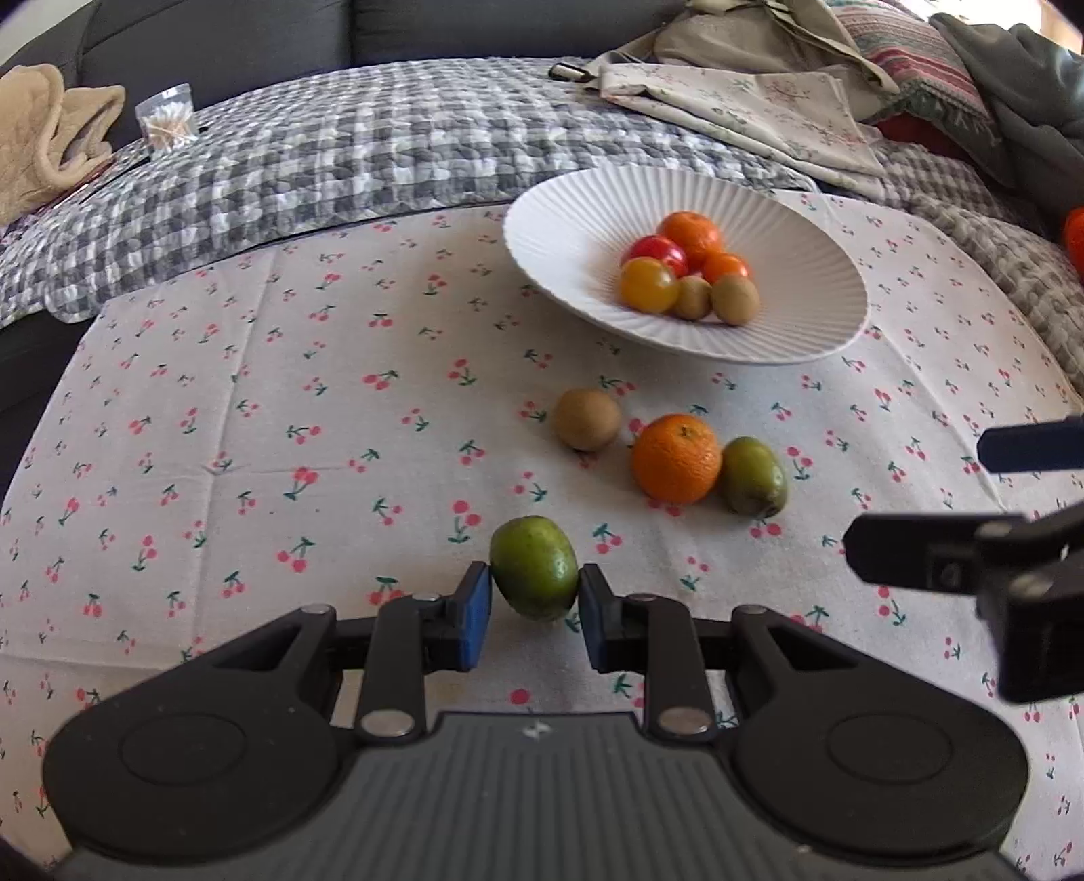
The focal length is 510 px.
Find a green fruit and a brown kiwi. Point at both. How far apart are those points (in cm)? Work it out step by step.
Green fruit: at (534, 565), depth ≈ 14.6 cm
Brown kiwi: at (589, 421), depth ≈ 20.6 cm
Gap in the image plane ≈ 5.2 cm
Depth gap = 20.6 - 14.6 = 6.0 cm
Total distance = sqrt(gap in the image plane^2 + depth gap^2) = sqrt(5.2^2 + 6.0^2) = 7.9 cm
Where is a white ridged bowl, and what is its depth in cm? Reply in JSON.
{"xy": [561, 244], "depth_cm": 27.9}
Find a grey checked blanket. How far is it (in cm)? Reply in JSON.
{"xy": [338, 154], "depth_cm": 33.0}
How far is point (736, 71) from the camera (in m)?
0.49
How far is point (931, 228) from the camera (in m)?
0.35
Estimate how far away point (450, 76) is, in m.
0.51
